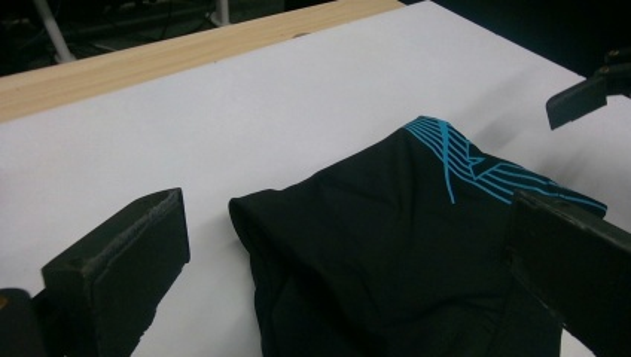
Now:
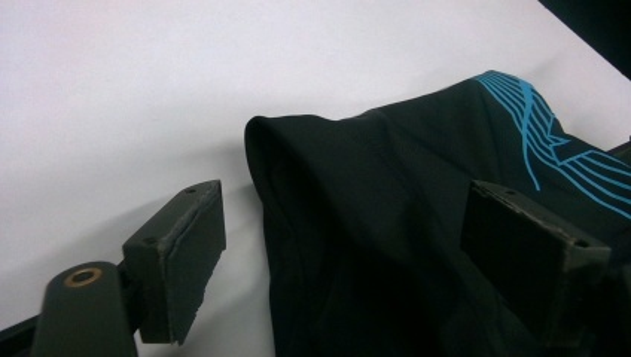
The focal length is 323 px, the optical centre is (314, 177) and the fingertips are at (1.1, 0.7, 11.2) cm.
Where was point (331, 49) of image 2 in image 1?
[295, 130]
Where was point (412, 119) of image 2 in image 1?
[350, 170]
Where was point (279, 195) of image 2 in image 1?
[254, 242]
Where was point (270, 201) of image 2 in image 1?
[251, 248]
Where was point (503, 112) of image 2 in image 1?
[425, 148]
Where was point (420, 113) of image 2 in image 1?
[356, 164]
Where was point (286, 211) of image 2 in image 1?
[259, 252]
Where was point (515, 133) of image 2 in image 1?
[437, 162]
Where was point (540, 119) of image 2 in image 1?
[458, 147]
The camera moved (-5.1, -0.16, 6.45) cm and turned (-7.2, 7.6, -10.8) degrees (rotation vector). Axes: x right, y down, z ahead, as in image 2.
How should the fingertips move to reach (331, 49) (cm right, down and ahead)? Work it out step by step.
In image 1: (295, 130)
Lens distortion: small
With the camera's turn undone = (295, 130) rotated by (7.2, -7.6, 10.8) degrees = (264, 80)
Shift in x = 264 − 331 = -67 px
Pixels from centre = 264 − 314 = -50 px
Depth = (focal length × move right − pixels from centre × move ahead) / shift = (323 × (-5.1) − (-50) × 6.45) / (-67) = (-1647.3 − (-322.5)) / (-67) = -1324.8 / (-67) = 19.8 cm
Right of the camera = (x − centre x) × depth / focal length = (331 − 314) × 19.8 / 323 = 1.0 cm
Down from the camera = (y − centre y) × depth / focal length = (49 − 177) × 19.8 / 323 = -7.8 cm
From the fingertips = (right, down, depth) − fingertips = (1.0, -7.8, 19.8) − (1.1, 0.7, 11.2) = (-0.1, -8.5, 8.6) cm
Between the fingers? no
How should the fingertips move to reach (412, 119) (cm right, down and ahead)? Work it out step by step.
In image 1: (350, 170)
Lens distortion: small
With the camera's turn undone = (350, 170) rotated by (7.2, -7.6, 10.8) degrees = (312, 132)
Shift in x = 312 − 412 = -100 px
Pixels from centre = 312 − 314 = -2 px
Depth = (focal length × move right − pixels from centre × move ahead) / shift = (323 × (-5.1) − (-2) × 6.45) / (-100) = (-1647.3 − (-12.9)) / (-100) = -1634.4 / (-100) = 16.3 cm
Right of the camera = (x − centre x) × depth / focal length = (412 − 314) × 16.3 / 323 = 4.9 cm
Down from the camera = (y − centre y) × depth / focal length = (119 − 177) × 16.3 / 323 = -2.9 cm
From the fingertips = (right, down, depth) − fingertips = (4.9, -2.9, 16.3) − (1.1, 0.7, 11.2) = (3.8, -3.6, 5.1) cm
Between the fingers? no
